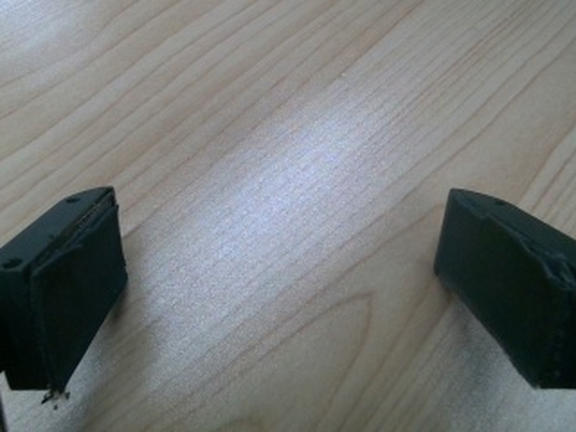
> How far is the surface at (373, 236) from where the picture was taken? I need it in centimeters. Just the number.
10.9
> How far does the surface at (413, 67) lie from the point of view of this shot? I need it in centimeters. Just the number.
13.7
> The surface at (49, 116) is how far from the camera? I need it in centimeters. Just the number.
11.5
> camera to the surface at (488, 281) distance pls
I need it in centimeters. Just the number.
7.9
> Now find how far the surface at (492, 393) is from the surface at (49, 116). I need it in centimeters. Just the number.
14.3
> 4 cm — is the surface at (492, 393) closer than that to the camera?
no
